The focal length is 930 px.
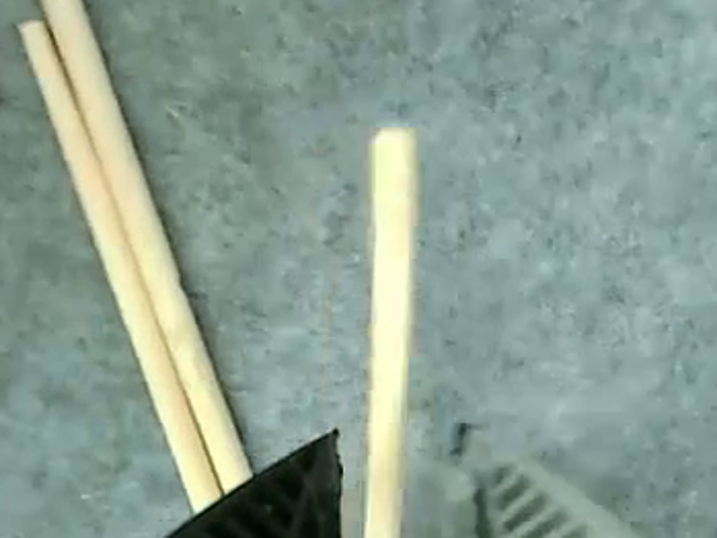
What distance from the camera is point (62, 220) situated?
0.139 m

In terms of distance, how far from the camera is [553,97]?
132mm

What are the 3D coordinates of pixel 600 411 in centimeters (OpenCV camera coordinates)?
(3.8, 2.3, 14.6)

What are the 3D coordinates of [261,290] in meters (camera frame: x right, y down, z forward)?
(-0.015, 0.003, 0.143)

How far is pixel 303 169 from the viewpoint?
138 mm

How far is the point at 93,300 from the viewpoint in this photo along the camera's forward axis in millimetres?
143

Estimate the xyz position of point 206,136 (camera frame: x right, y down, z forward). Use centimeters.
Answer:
(-2.2, -1.9, 13.8)

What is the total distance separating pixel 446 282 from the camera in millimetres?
142

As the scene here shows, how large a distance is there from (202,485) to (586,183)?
77mm

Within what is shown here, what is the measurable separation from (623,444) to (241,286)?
0.214 ft

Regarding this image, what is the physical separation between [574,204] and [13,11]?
3.32 inches

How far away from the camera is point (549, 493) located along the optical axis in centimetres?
11.1

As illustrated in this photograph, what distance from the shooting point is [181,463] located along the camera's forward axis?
0.490 feet

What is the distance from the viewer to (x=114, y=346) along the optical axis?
146 mm

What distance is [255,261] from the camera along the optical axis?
0.468 ft

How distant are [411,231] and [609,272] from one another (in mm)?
30

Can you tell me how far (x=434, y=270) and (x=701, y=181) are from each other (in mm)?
40
